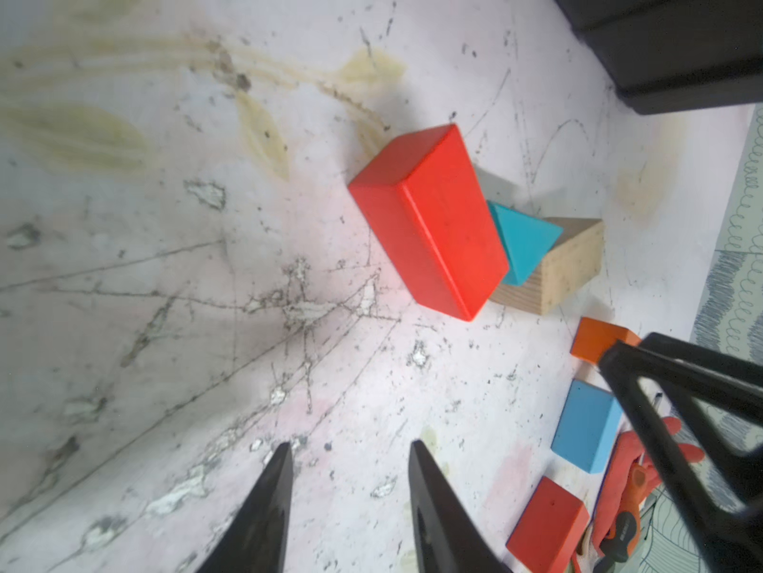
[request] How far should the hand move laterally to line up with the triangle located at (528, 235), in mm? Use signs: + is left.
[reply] -71
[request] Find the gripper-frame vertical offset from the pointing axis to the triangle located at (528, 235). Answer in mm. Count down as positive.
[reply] -44
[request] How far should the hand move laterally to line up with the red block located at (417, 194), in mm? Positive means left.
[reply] -19
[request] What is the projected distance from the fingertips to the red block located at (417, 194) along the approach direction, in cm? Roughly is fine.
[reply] 3
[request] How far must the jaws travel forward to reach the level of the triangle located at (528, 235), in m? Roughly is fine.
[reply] 0.06
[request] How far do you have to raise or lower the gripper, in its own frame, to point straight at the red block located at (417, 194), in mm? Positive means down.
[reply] -66
